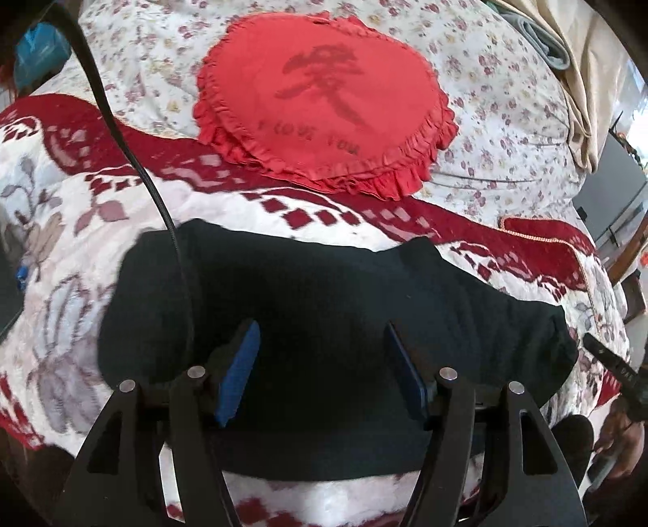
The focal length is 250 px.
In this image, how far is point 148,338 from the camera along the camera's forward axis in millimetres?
111

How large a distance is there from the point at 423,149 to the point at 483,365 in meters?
0.320

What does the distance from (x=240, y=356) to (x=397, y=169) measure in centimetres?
35.0

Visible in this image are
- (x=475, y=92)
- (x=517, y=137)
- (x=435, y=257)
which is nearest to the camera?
(x=435, y=257)

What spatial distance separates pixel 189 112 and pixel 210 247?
351 mm

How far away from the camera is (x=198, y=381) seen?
0.068m

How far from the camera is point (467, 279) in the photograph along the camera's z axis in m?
0.242

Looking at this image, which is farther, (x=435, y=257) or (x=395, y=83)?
(x=395, y=83)

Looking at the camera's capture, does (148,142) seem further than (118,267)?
Yes

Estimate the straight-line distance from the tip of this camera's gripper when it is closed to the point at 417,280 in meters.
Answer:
0.126

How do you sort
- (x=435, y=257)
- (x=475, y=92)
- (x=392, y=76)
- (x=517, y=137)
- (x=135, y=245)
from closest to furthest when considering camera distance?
(x=135, y=245)
(x=435, y=257)
(x=392, y=76)
(x=475, y=92)
(x=517, y=137)

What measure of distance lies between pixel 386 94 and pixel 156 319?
0.368 metres

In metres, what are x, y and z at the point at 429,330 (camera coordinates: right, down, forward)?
(0.091, 0.054, 0.189)

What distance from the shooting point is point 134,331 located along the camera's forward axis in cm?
11.0

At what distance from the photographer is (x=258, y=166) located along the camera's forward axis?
294mm

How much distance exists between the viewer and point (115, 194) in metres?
0.210

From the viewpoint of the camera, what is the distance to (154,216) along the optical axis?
0.638 ft

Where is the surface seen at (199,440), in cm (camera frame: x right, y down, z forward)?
(-3.1, 4.4, 4.6)

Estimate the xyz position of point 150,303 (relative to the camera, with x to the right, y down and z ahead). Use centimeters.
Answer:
(-10.1, 2.2, 12.2)

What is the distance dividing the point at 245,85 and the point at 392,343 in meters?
0.335

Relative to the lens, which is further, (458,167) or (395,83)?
(458,167)

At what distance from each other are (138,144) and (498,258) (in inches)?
24.57

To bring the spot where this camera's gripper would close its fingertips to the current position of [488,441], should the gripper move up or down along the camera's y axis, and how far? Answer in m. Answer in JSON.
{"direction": "down", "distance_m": 0.024}

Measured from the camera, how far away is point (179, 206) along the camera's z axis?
0.703 feet

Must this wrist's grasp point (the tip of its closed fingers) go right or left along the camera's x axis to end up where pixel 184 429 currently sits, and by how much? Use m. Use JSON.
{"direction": "left", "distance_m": 0.036}

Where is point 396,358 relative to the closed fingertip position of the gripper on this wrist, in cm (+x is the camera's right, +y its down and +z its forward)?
(3.2, 0.4, -3.5)

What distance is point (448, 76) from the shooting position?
0.367 metres
